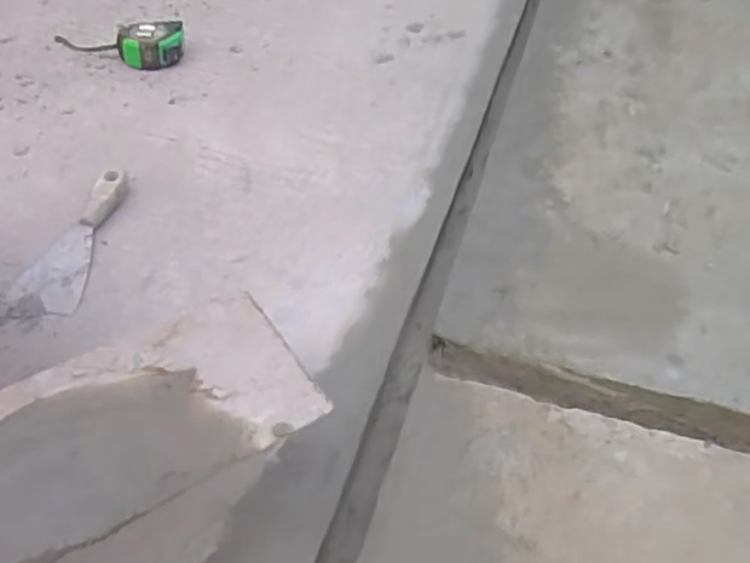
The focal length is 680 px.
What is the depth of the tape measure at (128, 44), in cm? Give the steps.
Edge pixels: (56, 42), (184, 34)
Physical size ~ 19.2 cm
Apparent size = sqrt((184 - 56)**2 + (42 - 34)**2) = 128 px
Depth = focal length * physical size / apparent size = 680 * 19.2 / 128 = 102.0 cm
